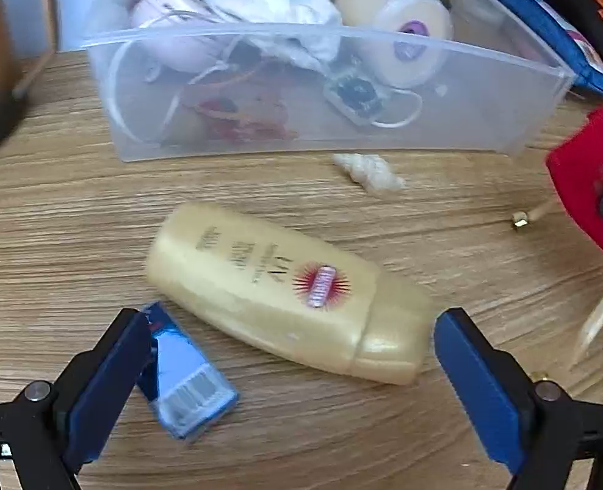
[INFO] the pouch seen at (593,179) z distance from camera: 12.3 centimeters
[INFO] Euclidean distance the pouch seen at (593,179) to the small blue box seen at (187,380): 17.8 centimeters
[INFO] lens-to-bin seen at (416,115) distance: 18.0 centimeters
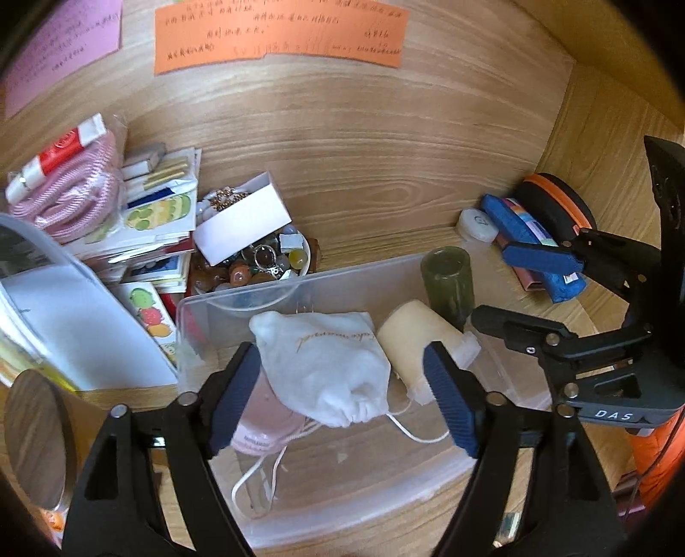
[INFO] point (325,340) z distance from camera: 16.8 centimeters
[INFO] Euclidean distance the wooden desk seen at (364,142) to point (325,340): 19.0 centimeters
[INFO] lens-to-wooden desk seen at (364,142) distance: 23.5 centimeters
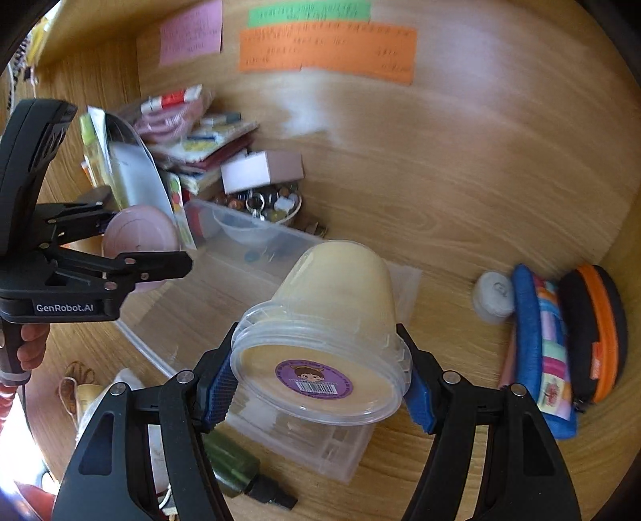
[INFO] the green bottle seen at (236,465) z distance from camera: 11.5 centimeters
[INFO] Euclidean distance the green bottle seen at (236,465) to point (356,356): 12.9 centimeters
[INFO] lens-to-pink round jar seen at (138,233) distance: 13.3 centimeters
